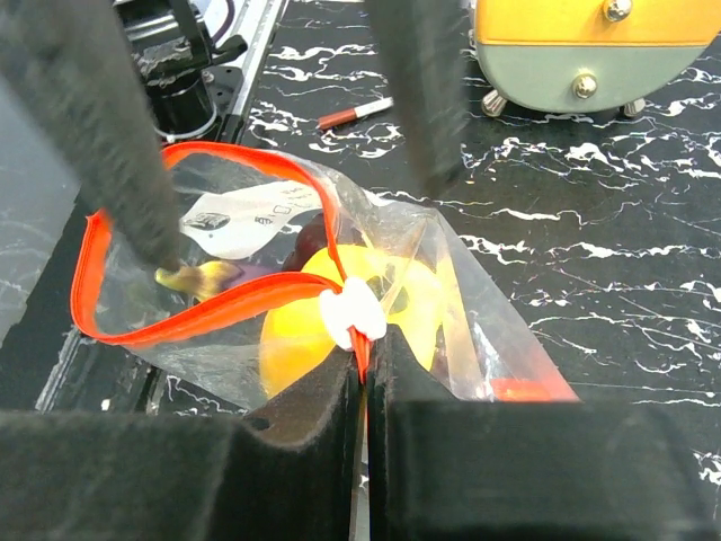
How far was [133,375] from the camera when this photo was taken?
378 millimetres

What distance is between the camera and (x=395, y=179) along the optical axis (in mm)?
475

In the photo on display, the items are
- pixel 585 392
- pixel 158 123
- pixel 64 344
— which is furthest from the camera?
pixel 158 123

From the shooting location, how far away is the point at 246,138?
0.511 metres

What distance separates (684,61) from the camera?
0.438 meters

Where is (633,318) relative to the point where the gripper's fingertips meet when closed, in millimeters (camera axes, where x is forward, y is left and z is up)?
(236, -222, -21)

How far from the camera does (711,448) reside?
12.88 inches

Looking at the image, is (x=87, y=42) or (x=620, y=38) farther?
(x=620, y=38)

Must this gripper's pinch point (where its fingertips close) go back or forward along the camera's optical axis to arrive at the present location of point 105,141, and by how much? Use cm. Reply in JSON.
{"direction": "back", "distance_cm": 8.1}

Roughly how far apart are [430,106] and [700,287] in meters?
0.429

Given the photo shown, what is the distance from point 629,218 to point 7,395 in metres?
0.532

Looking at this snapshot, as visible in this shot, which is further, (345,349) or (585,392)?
(585,392)

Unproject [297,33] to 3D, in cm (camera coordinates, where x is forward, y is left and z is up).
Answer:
(61.4, 7.6, 29.4)

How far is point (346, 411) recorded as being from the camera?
9.7 cm

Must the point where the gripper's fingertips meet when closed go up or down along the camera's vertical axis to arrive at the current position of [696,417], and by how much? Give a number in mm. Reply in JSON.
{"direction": "down", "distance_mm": 90}

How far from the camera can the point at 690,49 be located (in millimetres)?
427

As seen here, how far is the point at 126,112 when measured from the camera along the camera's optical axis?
2.80 inches

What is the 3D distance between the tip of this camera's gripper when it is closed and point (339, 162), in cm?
36.3

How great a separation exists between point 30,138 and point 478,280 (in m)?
0.471

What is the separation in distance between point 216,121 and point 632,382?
17.73 inches

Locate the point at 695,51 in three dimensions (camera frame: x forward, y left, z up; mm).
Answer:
(429, -311, 204)

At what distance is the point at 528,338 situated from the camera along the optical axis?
0.377 meters

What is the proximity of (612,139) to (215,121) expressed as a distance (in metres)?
0.413

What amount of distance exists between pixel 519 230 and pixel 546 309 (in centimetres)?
8.2

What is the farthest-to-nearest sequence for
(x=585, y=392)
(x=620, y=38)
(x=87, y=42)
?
1. (x=620, y=38)
2. (x=585, y=392)
3. (x=87, y=42)

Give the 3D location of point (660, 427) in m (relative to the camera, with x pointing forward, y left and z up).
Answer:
(0.032, -0.021, -0.011)
